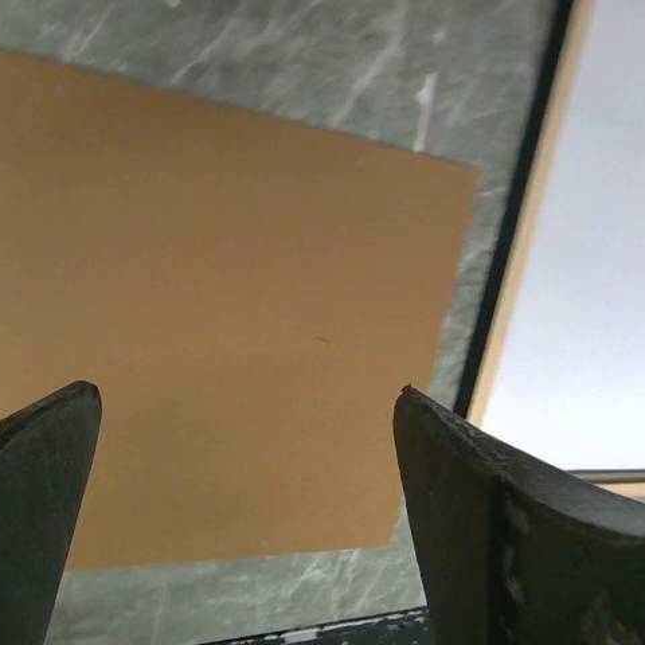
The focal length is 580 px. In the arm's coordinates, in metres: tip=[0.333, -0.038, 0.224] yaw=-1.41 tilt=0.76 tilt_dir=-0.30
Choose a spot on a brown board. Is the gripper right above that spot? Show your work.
Brown board: at (102, 309)
Where the gripper would land: (116, 280)
Error right in the picture ≈ -0.008 m
Error up in the picture ≈ -0.017 m
Picture right, in the arm's axes = (cos(yaw), sin(yaw)) = (cos(-1.41), sin(-1.41)) = (0.160, -0.987)
Picture up, in the arm's axes = (-sin(yaw), cos(yaw)) = (0.987, 0.160)
Move = error right × picture right + error up × picture up = -0.008 × (0.160, -0.987) + (-0.017) × (0.987, 0.160) = (-0.018, 0.005) m
Target = tip + move = (0.333, -0.038) + (-0.018, 0.005) = (0.315, -0.033) m
Length of the move = √((-0.018)² + 0.005²) = 0.019 m
Lined up (within 0.02 m)? 0.019 < 0.02, so yes
